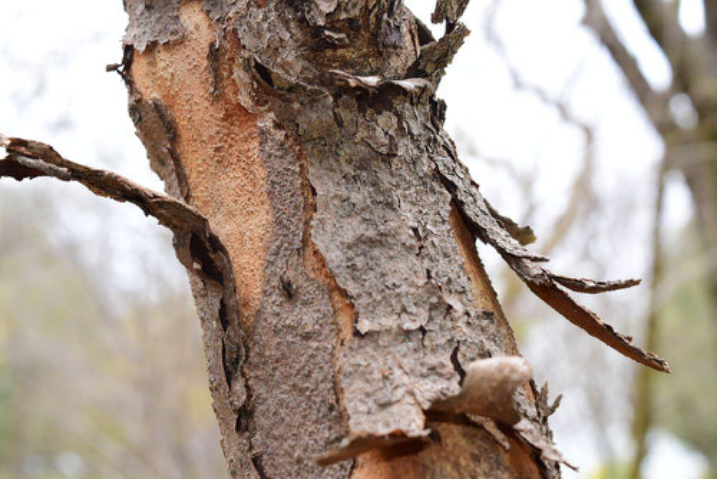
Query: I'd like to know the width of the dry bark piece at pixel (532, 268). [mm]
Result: ~12 mm
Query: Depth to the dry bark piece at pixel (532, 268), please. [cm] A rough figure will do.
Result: ~41 cm
